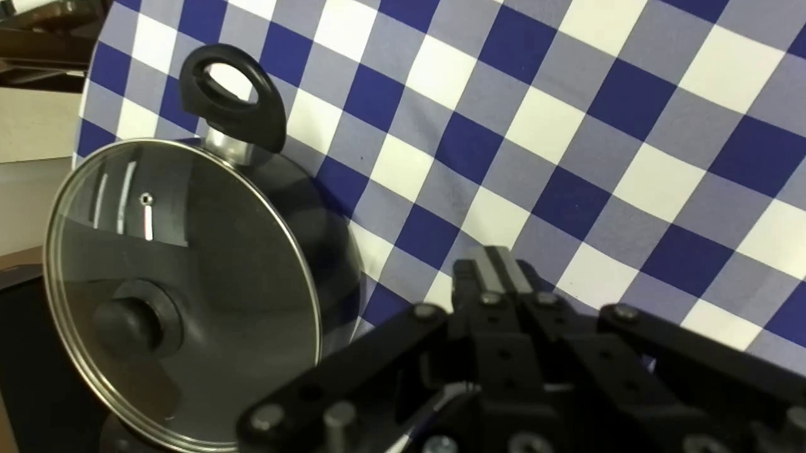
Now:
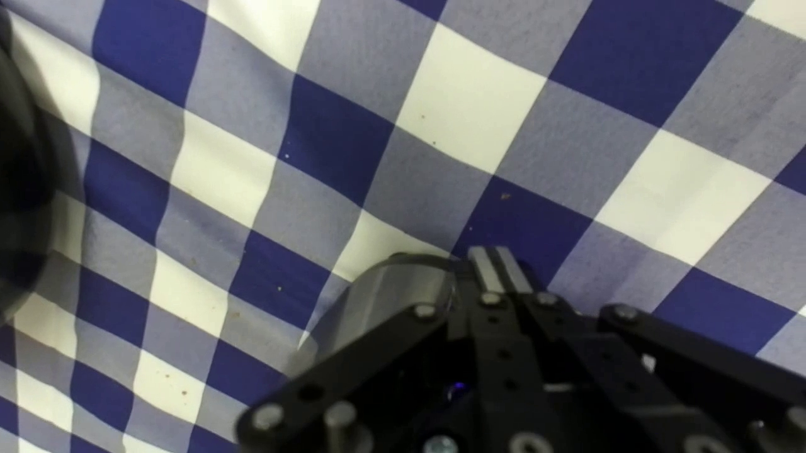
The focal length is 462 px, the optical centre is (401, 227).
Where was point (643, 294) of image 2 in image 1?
hidden
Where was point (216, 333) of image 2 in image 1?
hidden
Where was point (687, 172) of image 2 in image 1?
[720, 321]
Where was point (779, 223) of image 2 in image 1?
[774, 350]
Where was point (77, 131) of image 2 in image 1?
[372, 278]
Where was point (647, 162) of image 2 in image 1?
[697, 314]
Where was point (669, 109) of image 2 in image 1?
[706, 289]
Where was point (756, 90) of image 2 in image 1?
[749, 284]
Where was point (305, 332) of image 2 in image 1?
hidden
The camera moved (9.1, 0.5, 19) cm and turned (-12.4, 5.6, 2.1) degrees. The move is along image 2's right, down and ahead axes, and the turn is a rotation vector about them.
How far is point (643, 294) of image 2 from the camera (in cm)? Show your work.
Match in image 1: hidden, so can't triangulate
Estimated depth ≈ 19.6 cm
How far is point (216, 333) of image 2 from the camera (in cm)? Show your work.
Match in image 1: hidden, so can't triangulate
Estimated depth ≈ 26.7 cm
